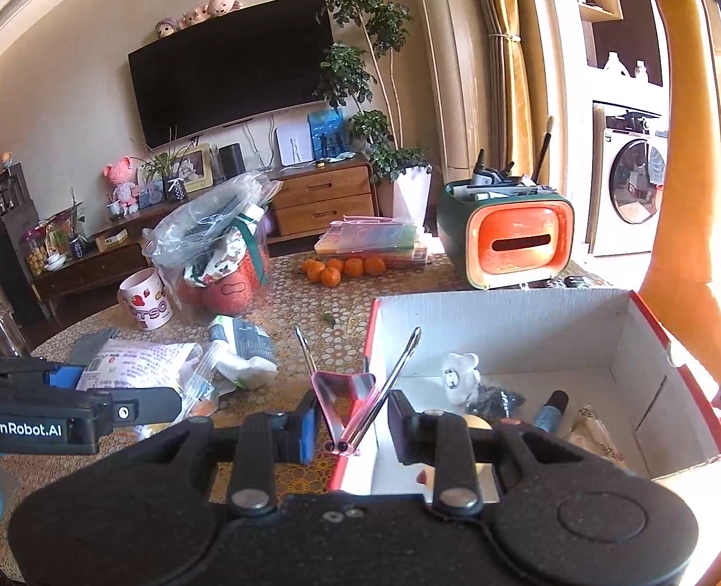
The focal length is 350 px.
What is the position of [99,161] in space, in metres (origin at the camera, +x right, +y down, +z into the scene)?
(-1.725, -0.913, 1.760)

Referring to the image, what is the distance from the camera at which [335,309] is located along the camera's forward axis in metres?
0.546

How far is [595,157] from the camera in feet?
4.453

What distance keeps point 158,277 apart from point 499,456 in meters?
0.649

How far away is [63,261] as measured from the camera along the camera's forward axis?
5.925 ft

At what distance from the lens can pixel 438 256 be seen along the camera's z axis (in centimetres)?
65.2

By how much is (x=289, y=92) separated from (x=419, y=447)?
201.3cm

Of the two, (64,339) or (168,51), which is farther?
(168,51)

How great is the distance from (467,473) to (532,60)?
1.756 meters

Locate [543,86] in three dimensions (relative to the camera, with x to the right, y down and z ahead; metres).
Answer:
(0.815, -0.935, 1.228)

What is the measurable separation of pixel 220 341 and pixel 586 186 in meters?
1.753

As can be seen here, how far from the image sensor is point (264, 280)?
1.671ft

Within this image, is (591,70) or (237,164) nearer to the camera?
(591,70)

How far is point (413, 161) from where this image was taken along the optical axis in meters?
1.697

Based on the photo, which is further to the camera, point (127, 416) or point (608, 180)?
point (608, 180)

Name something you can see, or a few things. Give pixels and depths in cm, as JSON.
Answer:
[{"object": "box", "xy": [505, 299], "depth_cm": 32.5}, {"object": "dark bottle", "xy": [550, 406], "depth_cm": 29.0}, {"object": "pink binder clip", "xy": [344, 394], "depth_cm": 12.7}]

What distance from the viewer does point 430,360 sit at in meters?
0.373

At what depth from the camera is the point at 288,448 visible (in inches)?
3.53
